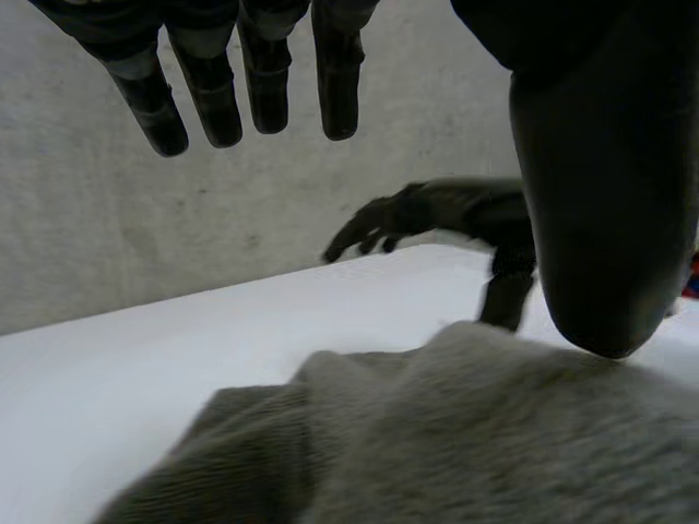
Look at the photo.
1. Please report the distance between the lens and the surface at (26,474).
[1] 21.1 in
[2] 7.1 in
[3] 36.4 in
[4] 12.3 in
4
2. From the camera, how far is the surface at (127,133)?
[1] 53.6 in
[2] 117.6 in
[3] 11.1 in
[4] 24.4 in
4
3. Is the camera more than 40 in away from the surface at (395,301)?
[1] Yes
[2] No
2
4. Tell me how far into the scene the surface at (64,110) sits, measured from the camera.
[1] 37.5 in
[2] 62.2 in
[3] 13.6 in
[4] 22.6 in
4
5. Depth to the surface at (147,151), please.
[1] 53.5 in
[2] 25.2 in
2
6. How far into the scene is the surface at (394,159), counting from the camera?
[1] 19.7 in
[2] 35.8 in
2
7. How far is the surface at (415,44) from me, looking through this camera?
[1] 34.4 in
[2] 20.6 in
1
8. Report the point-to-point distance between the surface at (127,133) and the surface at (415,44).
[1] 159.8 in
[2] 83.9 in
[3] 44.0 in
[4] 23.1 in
4
